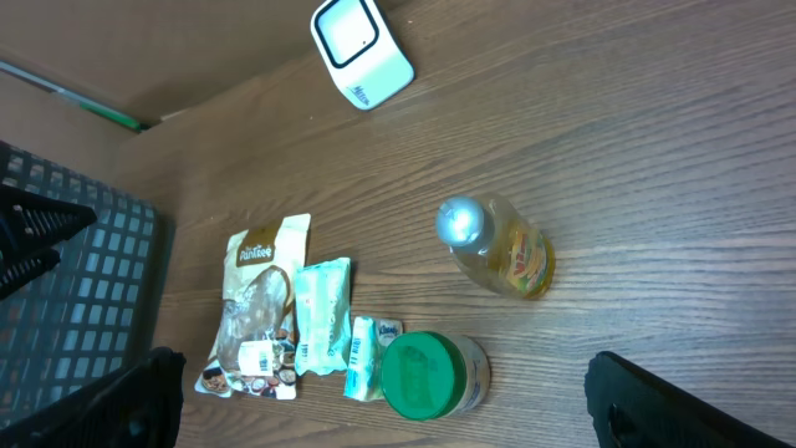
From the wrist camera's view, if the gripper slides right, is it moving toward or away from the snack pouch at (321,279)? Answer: away from
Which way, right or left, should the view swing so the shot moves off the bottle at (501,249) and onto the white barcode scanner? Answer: left
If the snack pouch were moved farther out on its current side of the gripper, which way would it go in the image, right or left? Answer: left
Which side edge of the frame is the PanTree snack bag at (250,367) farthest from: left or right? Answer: right
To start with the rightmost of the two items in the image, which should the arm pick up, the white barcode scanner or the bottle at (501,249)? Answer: the bottle
